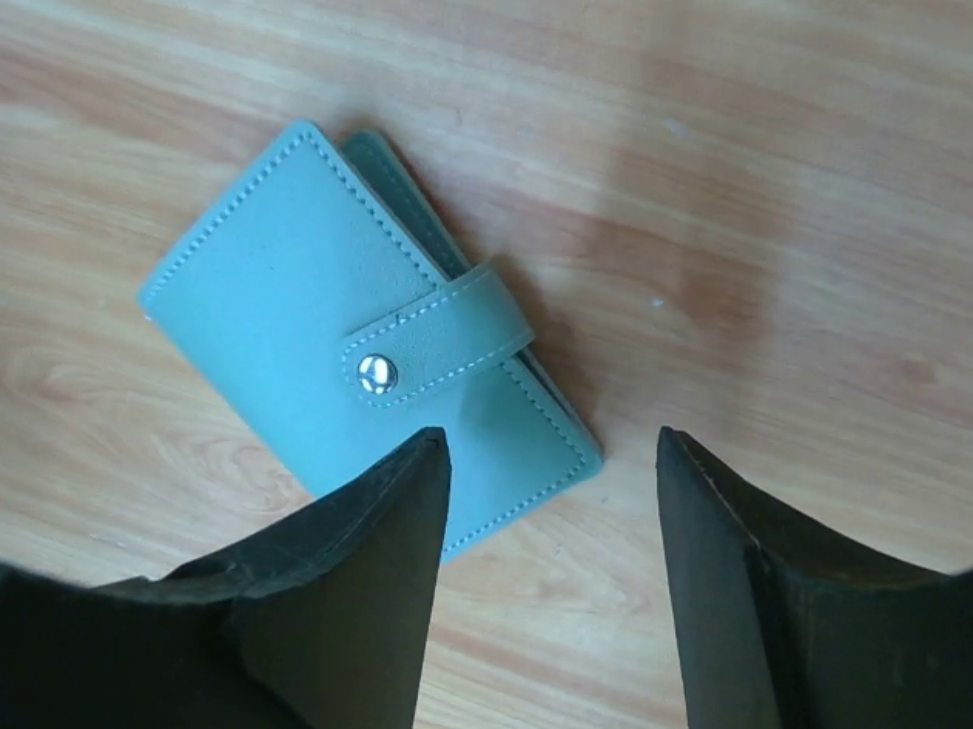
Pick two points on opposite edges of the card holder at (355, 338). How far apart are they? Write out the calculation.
Physical size ≈ 10.5 cm
Edges: (230, 187), (521, 512)
Size in the image = sqrt((521 - 230)^2 + (512 - 187)^2) = 436 px
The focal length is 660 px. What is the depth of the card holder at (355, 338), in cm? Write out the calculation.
Distance = focal length * physical size / size in the image = 660 * 10.5 / 436 = 15.9 cm
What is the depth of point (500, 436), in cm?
16.2
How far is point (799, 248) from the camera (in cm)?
14.9
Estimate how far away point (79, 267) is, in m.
0.181
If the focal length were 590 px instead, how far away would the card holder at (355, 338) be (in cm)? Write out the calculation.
Distance = focal length * physical size / size in the image = 590 * 10.5 / 436 = 14.2 cm
